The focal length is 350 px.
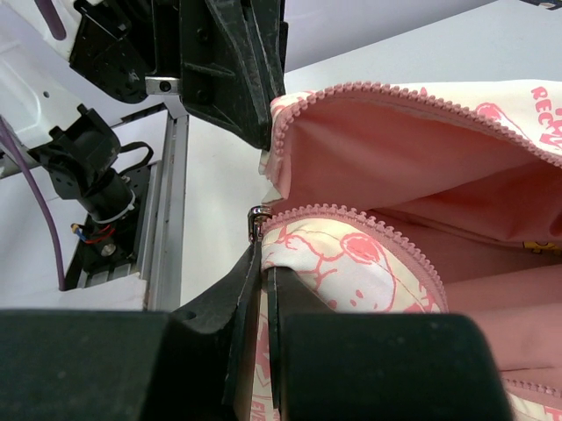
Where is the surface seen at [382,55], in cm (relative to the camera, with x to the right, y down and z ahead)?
(18.7, -29.6, 63.2)

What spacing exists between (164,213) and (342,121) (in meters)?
0.409

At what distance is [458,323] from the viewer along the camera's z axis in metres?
0.035

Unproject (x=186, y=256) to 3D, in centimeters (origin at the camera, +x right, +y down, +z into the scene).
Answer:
(-11.1, 4.8, 40.3)

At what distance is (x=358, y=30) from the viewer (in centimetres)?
68.9

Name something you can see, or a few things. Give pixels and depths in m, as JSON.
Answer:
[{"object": "pink zipper strip", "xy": [351, 219], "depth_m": 0.136}]

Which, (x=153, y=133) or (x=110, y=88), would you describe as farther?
(x=153, y=133)

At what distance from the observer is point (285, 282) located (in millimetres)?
99

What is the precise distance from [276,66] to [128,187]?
398mm

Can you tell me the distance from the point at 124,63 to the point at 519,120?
0.266 m

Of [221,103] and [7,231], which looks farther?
[7,231]

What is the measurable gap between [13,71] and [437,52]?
23.88 inches

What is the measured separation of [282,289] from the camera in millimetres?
94

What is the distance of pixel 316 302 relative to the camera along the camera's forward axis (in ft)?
0.280

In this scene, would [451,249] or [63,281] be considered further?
[63,281]

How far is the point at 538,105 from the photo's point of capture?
0.488ft

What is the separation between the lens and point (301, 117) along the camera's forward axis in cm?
13.2

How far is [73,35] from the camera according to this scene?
260 mm
